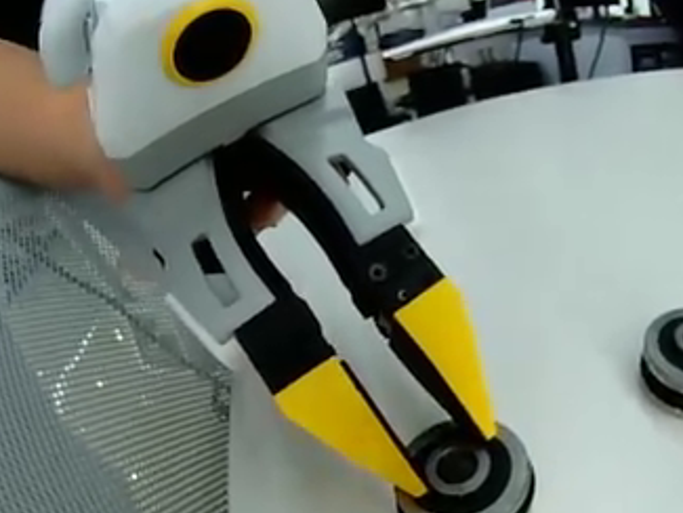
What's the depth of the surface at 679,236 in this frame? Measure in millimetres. 192 mm or so.
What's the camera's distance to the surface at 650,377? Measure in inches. Close to 4.7 in.
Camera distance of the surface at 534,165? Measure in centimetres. Approximately 33.0 cm.
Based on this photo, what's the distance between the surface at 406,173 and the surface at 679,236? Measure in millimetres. They're about 251 mm apart.
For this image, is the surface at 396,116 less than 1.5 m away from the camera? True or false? False
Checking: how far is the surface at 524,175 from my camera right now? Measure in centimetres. The camera is 32.0 cm from the surface at 524,175.
